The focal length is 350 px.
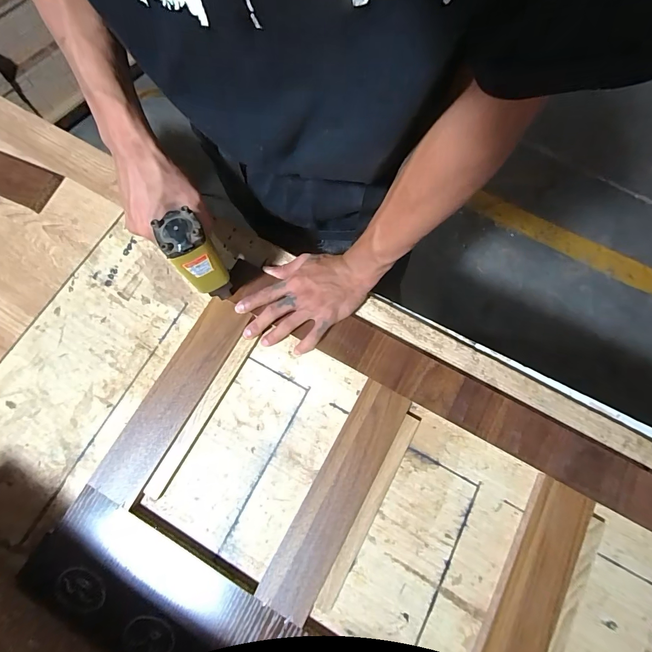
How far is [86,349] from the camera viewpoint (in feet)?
1.539

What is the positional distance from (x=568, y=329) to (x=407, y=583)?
1.294 meters

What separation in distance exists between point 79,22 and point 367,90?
25.8 centimetres

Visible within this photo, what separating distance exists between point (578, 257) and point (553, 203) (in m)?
0.255

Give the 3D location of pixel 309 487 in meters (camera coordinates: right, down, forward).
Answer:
(-0.019, 0.194, 0.421)

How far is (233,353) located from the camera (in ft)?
1.490

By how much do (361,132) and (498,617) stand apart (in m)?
0.513

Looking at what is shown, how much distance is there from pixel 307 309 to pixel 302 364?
0.074 m

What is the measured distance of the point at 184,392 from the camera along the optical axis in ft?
1.436

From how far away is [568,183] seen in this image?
148.4cm

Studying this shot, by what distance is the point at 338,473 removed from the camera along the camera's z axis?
40.9 centimetres

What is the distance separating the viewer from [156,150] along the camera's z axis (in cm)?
34.2

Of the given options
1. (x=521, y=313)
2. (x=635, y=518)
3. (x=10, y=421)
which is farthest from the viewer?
(x=521, y=313)

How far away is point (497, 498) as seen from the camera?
1.372ft

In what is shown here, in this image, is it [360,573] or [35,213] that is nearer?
[360,573]

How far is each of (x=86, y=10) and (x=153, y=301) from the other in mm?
302

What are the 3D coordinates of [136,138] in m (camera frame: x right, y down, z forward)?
(-0.180, -0.178, 0.332)

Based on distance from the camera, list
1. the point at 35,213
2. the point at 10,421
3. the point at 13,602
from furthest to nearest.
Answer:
the point at 35,213 → the point at 10,421 → the point at 13,602

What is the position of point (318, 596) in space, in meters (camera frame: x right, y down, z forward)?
(-0.008, 0.297, 0.384)

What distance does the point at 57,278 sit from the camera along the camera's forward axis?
494 mm

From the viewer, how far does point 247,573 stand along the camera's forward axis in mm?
395

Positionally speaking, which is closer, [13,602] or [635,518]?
[13,602]
